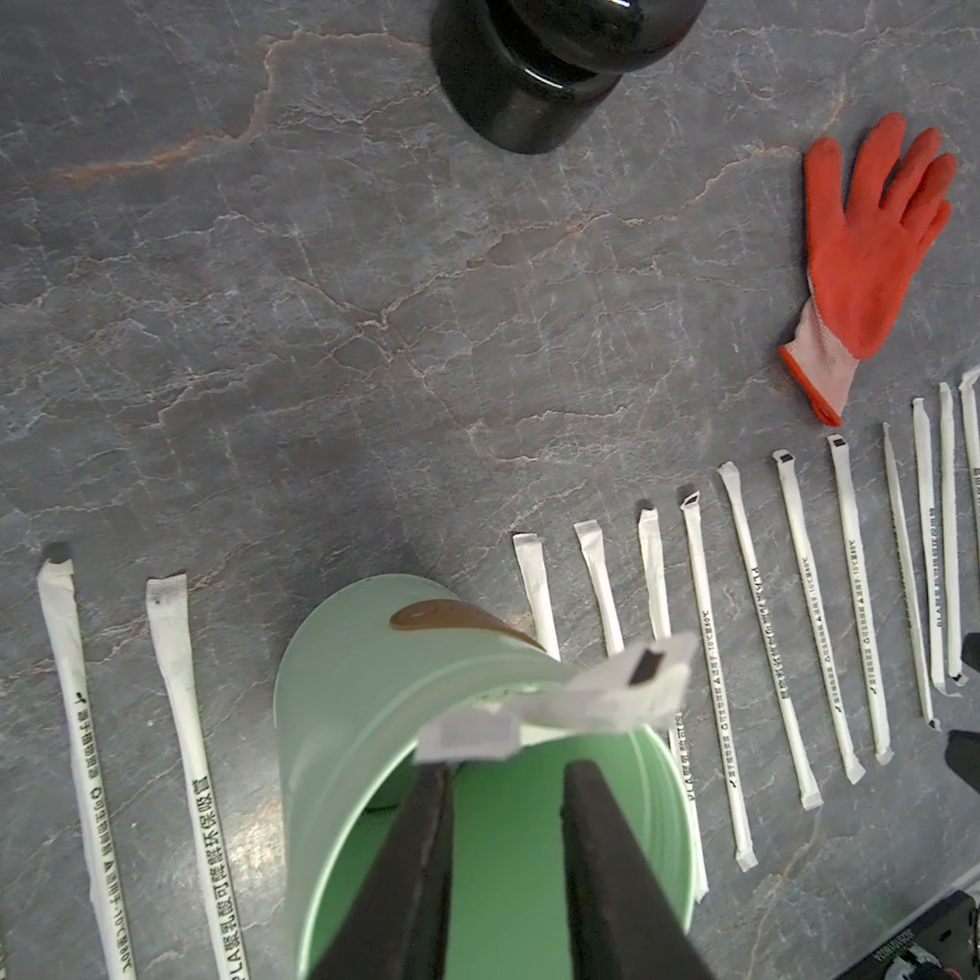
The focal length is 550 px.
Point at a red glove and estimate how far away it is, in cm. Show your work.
Position in the image: (868, 242)
Opposite edges: (854, 374), (886, 116)
Span in the image = √((886 − 854)² + (374 − 116)²) = 260 px
Actual span ≈ 17.9 cm
Depth = focal length × actual span ÷ span in the image = 550 × 17.9 ÷ 260 = 37.9 cm
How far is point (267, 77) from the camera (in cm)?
25.0
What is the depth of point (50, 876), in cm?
22.1
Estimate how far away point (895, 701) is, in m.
0.42
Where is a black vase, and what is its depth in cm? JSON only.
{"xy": [530, 59], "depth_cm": 23.9}
